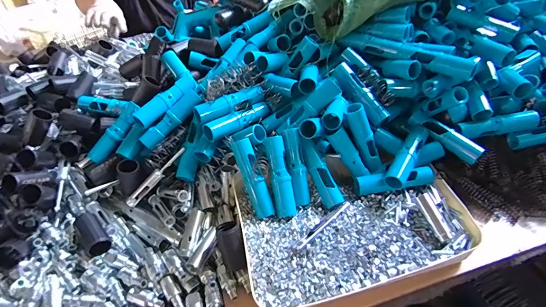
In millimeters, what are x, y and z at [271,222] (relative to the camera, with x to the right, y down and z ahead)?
(-2, 103, 475)

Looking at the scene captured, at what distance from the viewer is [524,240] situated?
47.4 cm

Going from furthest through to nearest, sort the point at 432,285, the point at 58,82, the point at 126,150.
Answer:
1. the point at 58,82
2. the point at 126,150
3. the point at 432,285

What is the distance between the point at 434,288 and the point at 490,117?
0.284m

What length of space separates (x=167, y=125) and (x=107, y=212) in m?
0.175

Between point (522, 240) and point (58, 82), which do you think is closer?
point (522, 240)

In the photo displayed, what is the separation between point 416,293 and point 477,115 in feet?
0.993

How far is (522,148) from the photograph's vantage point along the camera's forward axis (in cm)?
52.0

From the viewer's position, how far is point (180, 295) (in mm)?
443

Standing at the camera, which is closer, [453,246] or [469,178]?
[453,246]

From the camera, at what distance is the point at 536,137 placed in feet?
1.705

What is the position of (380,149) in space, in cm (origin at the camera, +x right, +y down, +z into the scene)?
(18.5, -0.7, 54.8)

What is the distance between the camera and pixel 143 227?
522 mm

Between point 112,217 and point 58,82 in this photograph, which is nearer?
point 112,217

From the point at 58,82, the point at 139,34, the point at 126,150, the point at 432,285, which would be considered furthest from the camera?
the point at 139,34

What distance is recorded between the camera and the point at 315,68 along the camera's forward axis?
0.555m

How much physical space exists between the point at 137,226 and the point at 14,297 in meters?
0.174

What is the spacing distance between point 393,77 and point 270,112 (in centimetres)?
21.6

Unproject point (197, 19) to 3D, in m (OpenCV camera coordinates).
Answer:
(-0.170, -0.303, 0.723)

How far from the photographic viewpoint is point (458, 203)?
1.549ft

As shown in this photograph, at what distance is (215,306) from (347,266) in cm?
18.3

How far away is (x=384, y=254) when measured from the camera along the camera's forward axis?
0.431 m

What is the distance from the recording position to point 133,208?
1.748 feet
